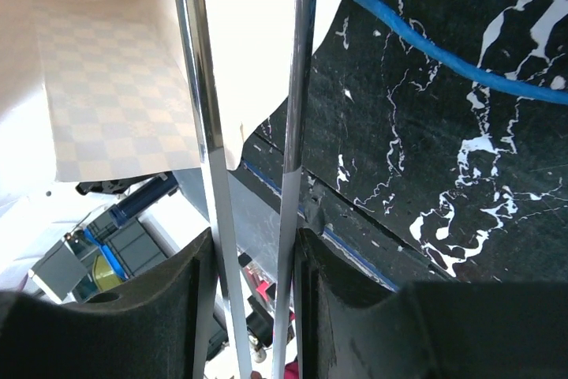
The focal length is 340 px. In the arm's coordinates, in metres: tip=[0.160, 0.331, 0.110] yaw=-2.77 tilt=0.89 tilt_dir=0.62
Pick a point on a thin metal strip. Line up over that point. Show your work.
Thin metal strip: pixel (192, 16)
Where the gripper would land: (395, 125)
Error right in the picture: about -0.030 m
Error up in the picture: about 0.083 m
Picture right, in the arm's axes = (cos(yaw), sin(yaw)) = (cos(-2.77), sin(-2.77)) = (-0.932, -0.363)
Picture up, in the arm's axes = (-sin(yaw), cos(yaw)) = (0.363, -0.932)
Move = error right * picture right + error up * picture up = -0.030 * (-0.932, -0.363) + 0.083 * (0.363, -0.932) = (0.058, -0.066) m
Goal = tip + move = (0.160, 0.331) + (0.058, -0.066) = (0.218, 0.265) m
Length of the move = sqrt(0.058^2 + (-0.066)^2) = 0.088 m
Already lined up (within 0.02 m)? 0.088 >= 0.02, so no
